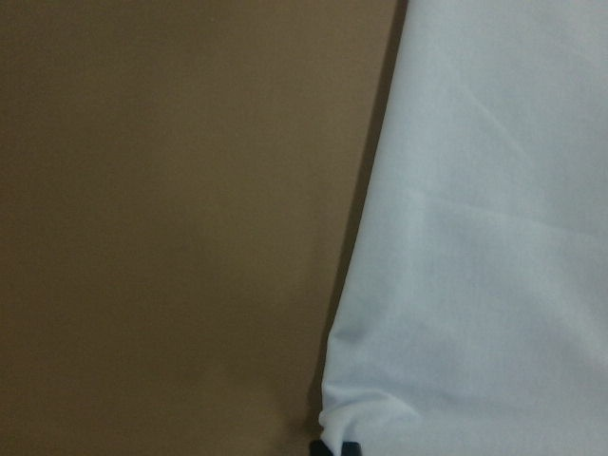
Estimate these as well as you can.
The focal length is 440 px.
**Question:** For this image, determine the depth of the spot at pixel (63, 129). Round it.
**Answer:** 17 cm

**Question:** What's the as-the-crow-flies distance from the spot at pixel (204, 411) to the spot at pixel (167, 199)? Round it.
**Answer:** 8 cm

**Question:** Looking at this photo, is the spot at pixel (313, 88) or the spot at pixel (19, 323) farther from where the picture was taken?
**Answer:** the spot at pixel (313, 88)

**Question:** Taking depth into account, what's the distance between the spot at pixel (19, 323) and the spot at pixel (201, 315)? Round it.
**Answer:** 6 cm

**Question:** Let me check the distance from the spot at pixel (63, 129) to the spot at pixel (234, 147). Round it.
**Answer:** 6 cm

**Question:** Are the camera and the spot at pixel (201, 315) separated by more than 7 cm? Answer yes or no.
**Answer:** yes

